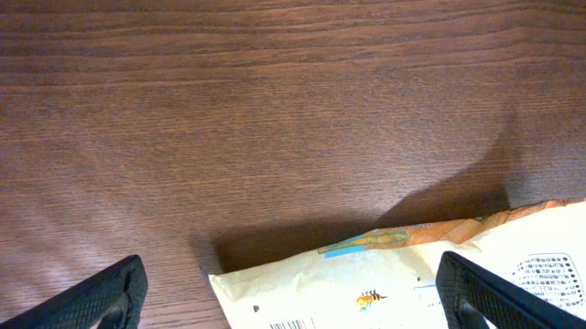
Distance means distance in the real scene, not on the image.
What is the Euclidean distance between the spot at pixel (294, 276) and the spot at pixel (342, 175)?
approximately 2.4 in
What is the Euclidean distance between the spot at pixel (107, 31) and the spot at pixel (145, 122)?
approximately 1.8 in
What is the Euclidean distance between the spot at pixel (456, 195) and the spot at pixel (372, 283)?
approximately 3.0 in
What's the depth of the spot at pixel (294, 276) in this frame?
approximately 6.3 in
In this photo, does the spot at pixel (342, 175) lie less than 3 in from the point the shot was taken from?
no
